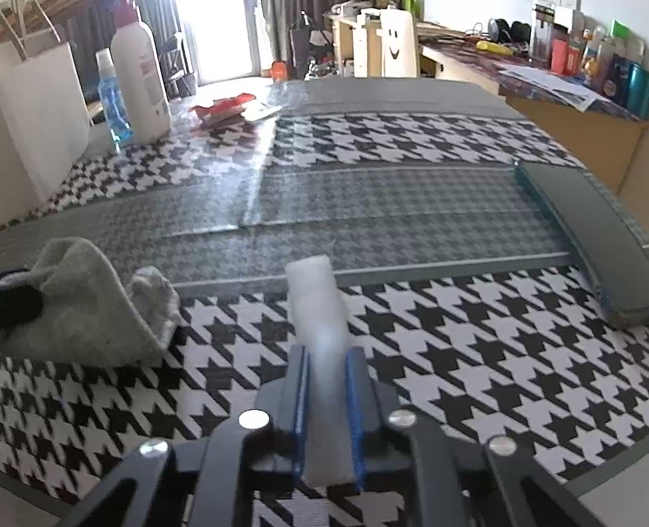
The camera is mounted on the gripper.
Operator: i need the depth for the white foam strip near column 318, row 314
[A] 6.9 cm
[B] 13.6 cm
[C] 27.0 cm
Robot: B
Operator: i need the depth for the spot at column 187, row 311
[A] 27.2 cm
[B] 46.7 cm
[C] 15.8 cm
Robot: C
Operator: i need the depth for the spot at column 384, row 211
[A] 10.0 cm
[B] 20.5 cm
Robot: B
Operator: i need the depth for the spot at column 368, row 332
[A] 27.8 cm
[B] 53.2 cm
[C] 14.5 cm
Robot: C
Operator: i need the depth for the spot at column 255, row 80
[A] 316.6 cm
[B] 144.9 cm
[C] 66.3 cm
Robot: A
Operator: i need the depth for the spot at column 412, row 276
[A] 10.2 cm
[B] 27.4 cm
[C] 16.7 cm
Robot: C
